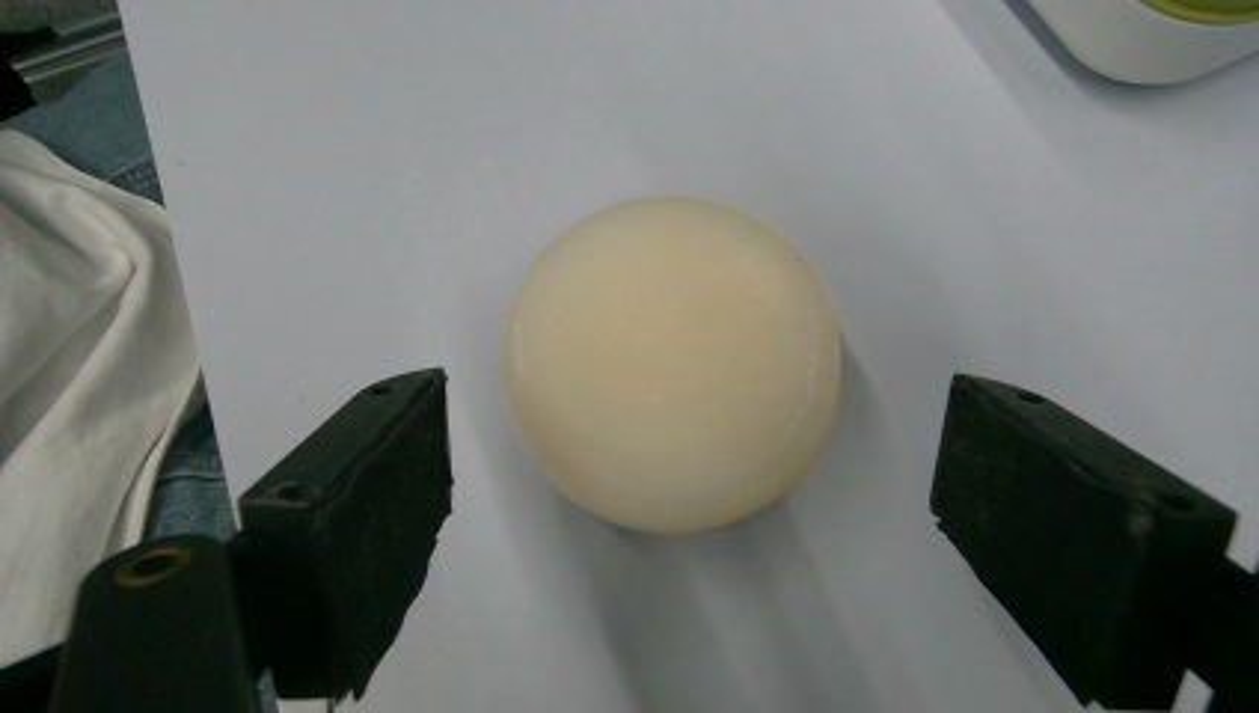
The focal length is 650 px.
For my lab report, what is the width of the round cream soap bar (inches)?
=> 2.4 inches.
What distance is the round cream soap bar from the camera at (inches)?
=> 4.5 inches.
Need depth of the white cloth from the camera. Give it in inches.
=> 9.6 inches.
